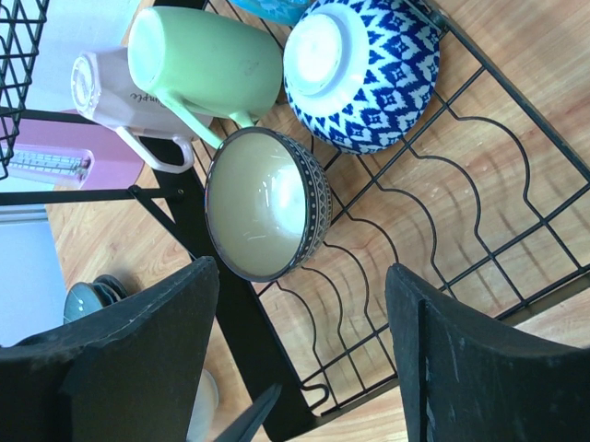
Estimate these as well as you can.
* **which nearer point <401, 415> vs point <312, 357>:** point <401, 415>
* **which nearer point <437, 413> vs point <365, 49>:** point <437, 413>
* **which nearer point <266, 355> vs point <459, 343>:** point <459, 343>
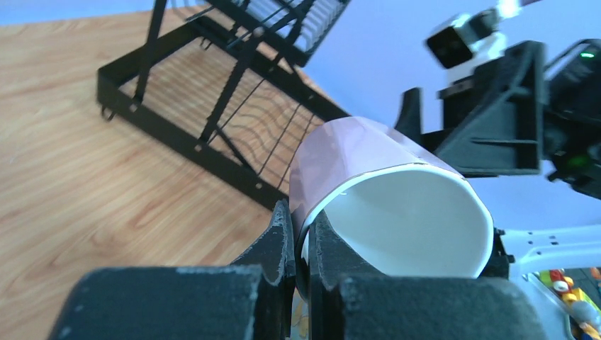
* **which nearer point <21, 50> vs point <154, 298>:** point <154, 298>
* **which nearer point <59, 310> vs point <227, 185>:** point <59, 310>
* **which nearer point <52, 100> vs point <487, 183>:** point <52, 100>
